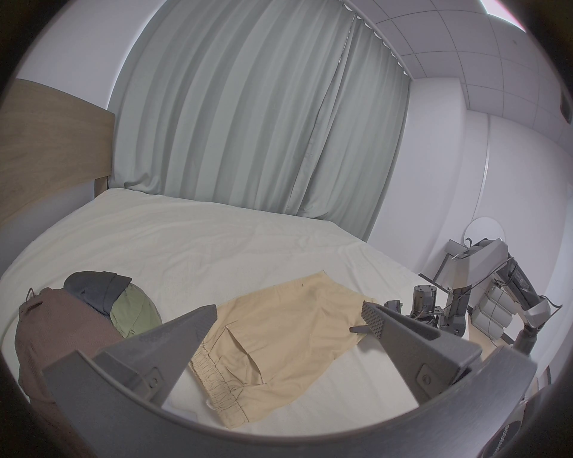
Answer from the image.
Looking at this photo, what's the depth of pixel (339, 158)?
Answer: about 136.4 centimeters
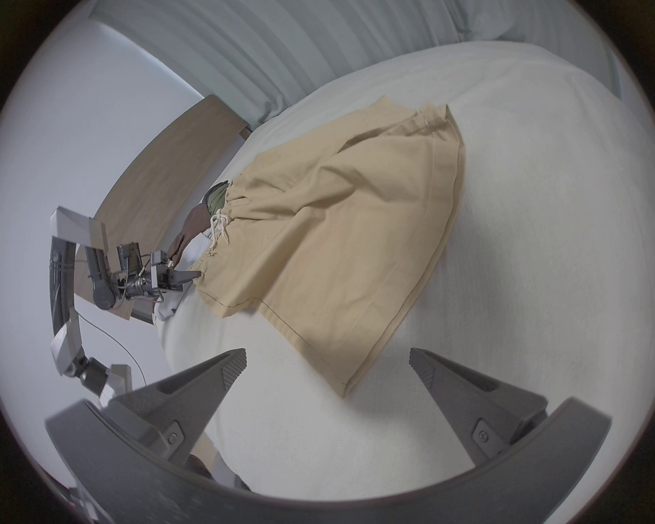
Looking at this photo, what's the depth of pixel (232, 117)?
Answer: about 99.0 centimeters
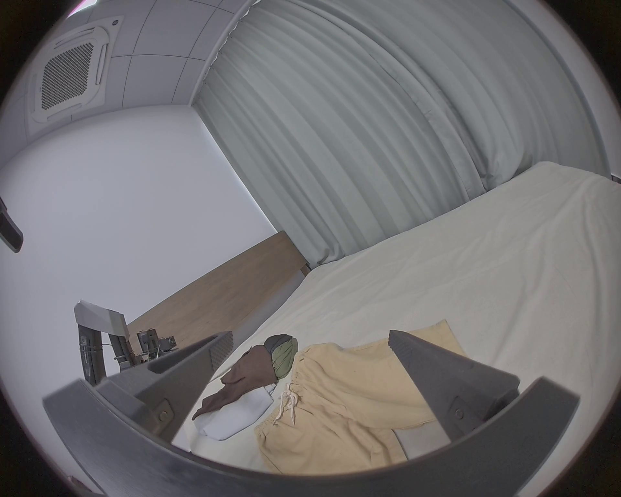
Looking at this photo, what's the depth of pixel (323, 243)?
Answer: about 143.3 centimeters
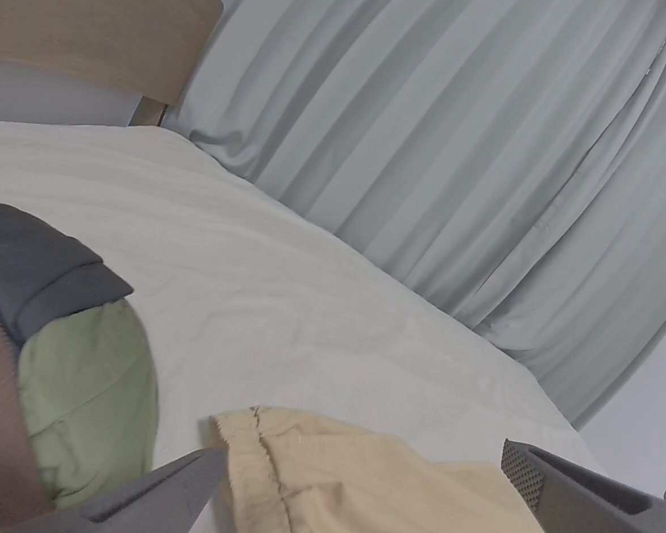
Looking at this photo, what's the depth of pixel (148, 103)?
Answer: about 81.3 centimeters
